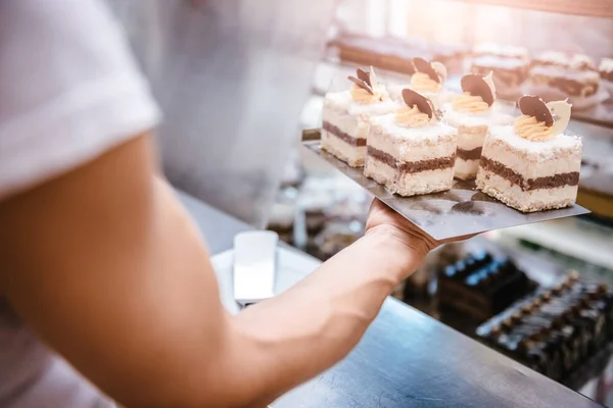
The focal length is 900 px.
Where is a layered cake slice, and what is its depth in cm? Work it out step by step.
Position in the image: (532, 158)
Opposite edges: (514, 207), (554, 102)
Size in the image = √((554 - 514)² + (207 - 102)²) = 112 px
True size ≈ 8.7 cm
Depth = focal length · true size / size in the image = 900 · 8.7 / 112 = 69.9 cm
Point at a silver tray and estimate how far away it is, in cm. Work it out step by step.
Position in the image: (448, 206)
Opposite edges: (304, 147), (586, 212)
Size in the image = √((586 - 304)² + (212 - 147)²) = 289 px
True size ≈ 21.7 cm
Depth = focal length · true size / size in the image = 900 · 21.7 / 289 = 67.6 cm
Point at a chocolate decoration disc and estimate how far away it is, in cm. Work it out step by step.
Position in the image: (535, 109)
Opposite edges: (520, 98), (553, 121)
Size in the image = √((553 - 520)² + (121 - 98)²) = 40 px
True size ≈ 3.0 cm
Depth = focal length · true size / size in the image = 900 · 3.0 / 40 = 67.5 cm
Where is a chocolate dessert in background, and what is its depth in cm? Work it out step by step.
Position in the image: (481, 286)
Opposite edges: (437, 291), (530, 281)
Size in the image = √((530 - 437)² + (291 - 281)²) = 94 px
True size ≈ 9.5 cm
Depth = focal length · true size / size in the image = 900 · 9.5 / 94 = 91.0 cm
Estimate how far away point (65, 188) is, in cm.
39.3
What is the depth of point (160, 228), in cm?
41.5
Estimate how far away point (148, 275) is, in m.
0.413
